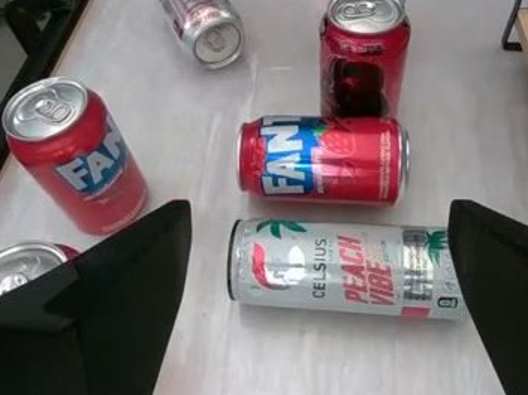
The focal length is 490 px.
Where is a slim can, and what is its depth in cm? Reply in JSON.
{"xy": [66, 144], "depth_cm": 29.7}
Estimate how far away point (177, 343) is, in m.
0.330
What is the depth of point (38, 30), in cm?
56.2
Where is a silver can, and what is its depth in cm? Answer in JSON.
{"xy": [202, 15], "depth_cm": 45.2}
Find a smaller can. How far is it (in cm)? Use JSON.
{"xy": [26, 259], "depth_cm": 24.1}
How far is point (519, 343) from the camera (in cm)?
8.0
